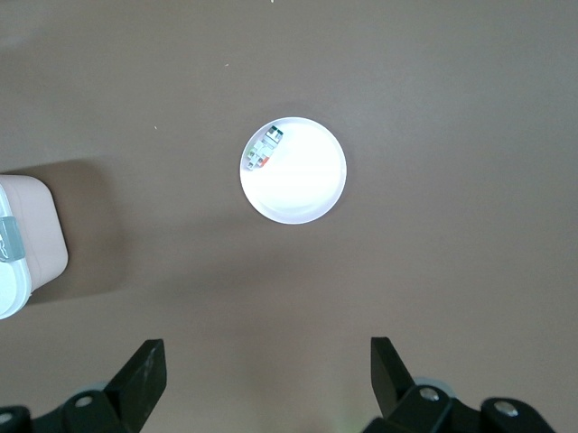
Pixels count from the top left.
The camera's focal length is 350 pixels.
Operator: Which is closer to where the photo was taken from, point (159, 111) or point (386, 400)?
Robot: Point (386, 400).
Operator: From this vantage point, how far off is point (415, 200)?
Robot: 63 cm.
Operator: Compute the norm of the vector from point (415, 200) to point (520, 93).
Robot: 25 cm.
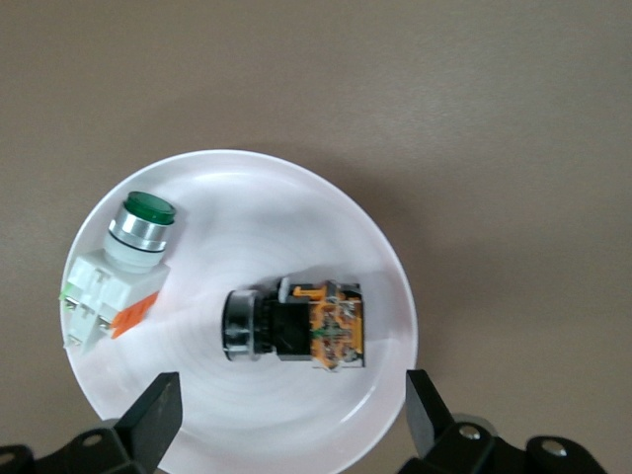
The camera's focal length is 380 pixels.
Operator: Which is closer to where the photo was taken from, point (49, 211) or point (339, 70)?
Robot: Point (339, 70).
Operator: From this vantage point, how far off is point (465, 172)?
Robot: 19 cm.
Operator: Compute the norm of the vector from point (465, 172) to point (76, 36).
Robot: 21 cm.
